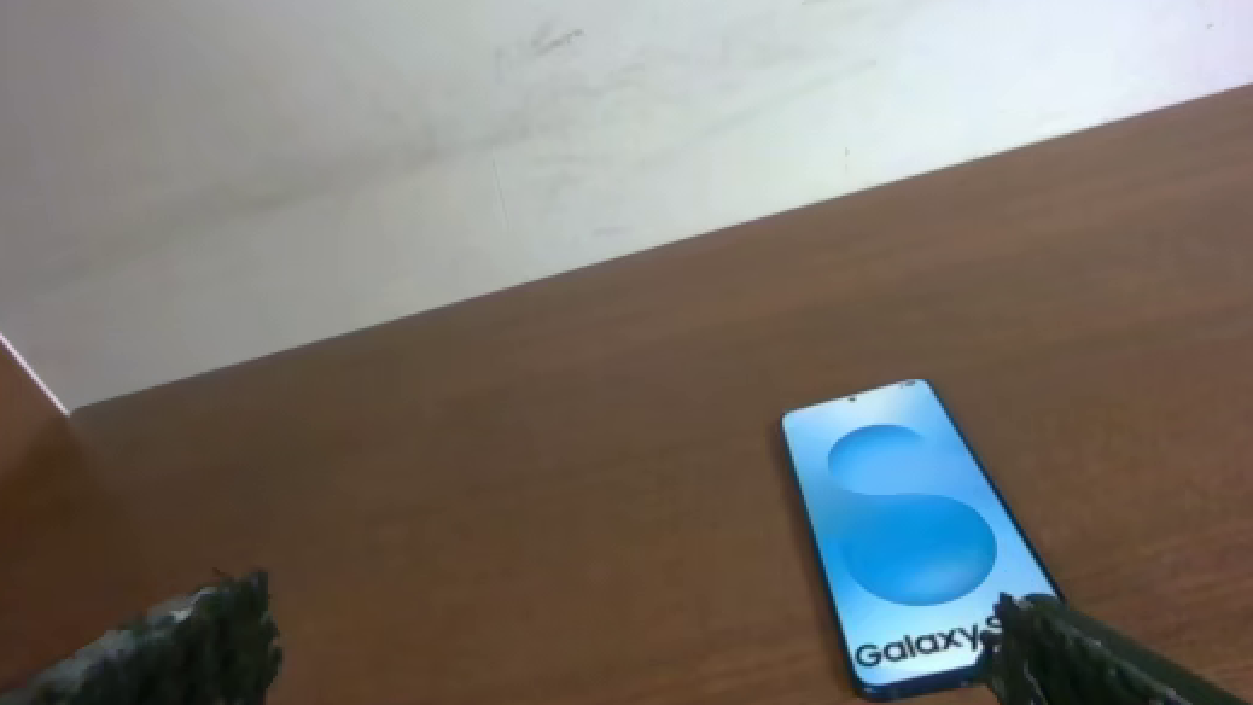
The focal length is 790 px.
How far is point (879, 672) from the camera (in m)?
0.26
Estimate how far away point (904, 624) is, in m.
0.27
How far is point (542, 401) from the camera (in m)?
0.48
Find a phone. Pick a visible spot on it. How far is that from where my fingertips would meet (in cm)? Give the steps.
Where the fingertips would meet: at (638, 629), depth ≈ 9.5 cm
Phone: at (925, 551), depth ≈ 29.4 cm
Forward = object depth - fingertip depth = 29.4 - 9.5 = 19.9 cm
Right of the fingertips ≈ 10.6 cm
Down from the fingertips ≈ 4.1 cm
Total distance = √(forward² + right² + down²) = √(19.9² + 10.6² + 4.1²) = 22.9 cm
